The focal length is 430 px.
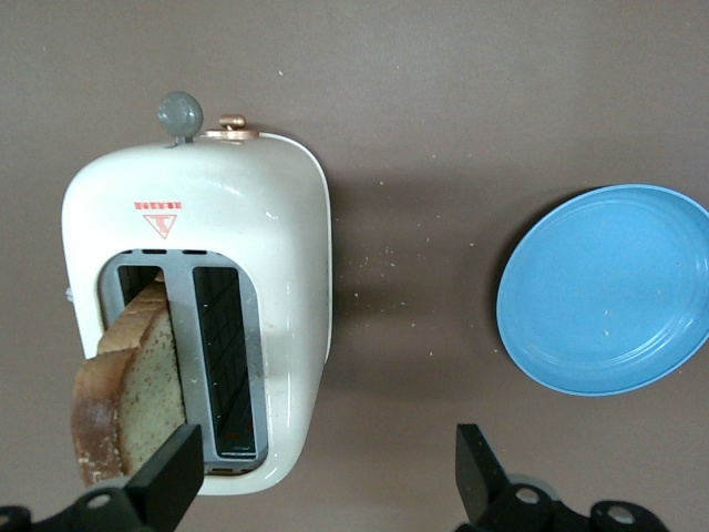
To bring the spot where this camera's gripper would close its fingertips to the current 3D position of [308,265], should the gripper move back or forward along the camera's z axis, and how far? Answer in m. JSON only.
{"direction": "forward", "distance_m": 0.093}

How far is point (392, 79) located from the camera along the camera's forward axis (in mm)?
341

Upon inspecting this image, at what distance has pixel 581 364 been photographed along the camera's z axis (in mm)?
411

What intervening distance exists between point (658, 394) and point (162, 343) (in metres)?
0.461

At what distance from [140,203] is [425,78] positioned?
0.238 m

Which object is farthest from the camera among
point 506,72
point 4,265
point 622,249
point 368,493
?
point 368,493

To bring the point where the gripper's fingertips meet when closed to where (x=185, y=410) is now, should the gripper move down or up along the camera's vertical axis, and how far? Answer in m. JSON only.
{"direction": "down", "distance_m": 0.024}

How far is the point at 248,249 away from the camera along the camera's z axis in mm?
222

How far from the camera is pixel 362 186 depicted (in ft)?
1.212

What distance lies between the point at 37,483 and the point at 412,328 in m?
0.473

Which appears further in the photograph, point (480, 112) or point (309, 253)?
point (480, 112)

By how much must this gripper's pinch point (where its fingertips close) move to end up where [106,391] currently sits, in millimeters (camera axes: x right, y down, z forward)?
(-101, -9, 24)

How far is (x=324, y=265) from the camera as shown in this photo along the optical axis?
33.4 centimetres

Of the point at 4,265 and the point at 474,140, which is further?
the point at 4,265

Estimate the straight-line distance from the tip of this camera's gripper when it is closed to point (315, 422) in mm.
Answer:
307

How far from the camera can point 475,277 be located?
1.291 ft

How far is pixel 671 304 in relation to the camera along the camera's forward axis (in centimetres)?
39.0

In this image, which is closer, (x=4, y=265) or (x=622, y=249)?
(x=622, y=249)

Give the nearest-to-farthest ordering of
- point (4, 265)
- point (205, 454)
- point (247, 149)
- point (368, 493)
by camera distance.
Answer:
point (247, 149) < point (205, 454) < point (4, 265) < point (368, 493)

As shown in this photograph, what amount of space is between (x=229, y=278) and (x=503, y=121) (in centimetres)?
24.9

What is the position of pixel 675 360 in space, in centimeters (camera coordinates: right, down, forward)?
(29.3, 8.3, 39.3)

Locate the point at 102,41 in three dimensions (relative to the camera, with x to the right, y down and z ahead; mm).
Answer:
(-203, -182, 338)

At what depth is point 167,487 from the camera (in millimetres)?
123

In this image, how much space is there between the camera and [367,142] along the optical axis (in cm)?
35.8

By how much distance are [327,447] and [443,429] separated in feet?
0.414

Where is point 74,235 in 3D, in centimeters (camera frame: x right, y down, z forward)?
(-14.8, -1.8, 22.3)

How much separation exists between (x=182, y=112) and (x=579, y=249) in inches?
13.07
